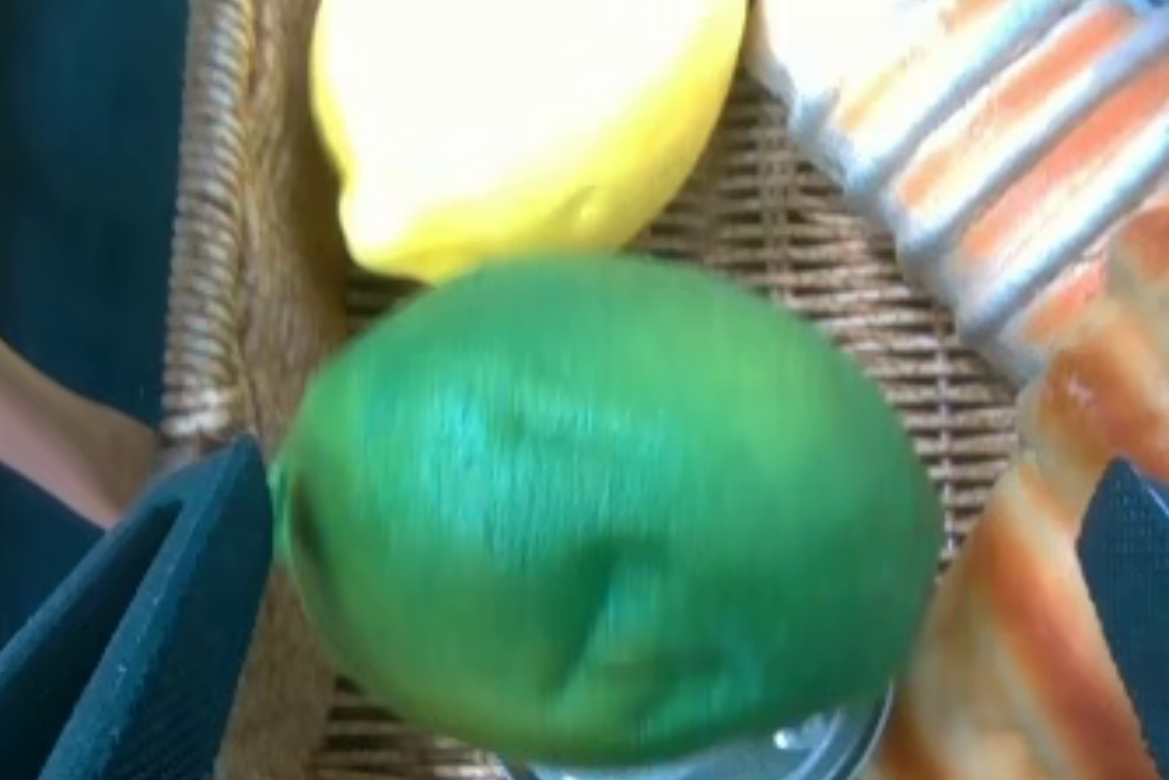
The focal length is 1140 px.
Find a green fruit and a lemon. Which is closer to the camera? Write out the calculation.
Green fruit: at (610, 512), depth: about 11.4 cm
Lemon: at (533, 26), depth: about 17.0 cm
Compare the depths: 11.4 < 17.0
Closer to the camera: green fruit
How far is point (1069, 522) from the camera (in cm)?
16.2
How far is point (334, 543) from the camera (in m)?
0.125
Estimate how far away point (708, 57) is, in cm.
18.9
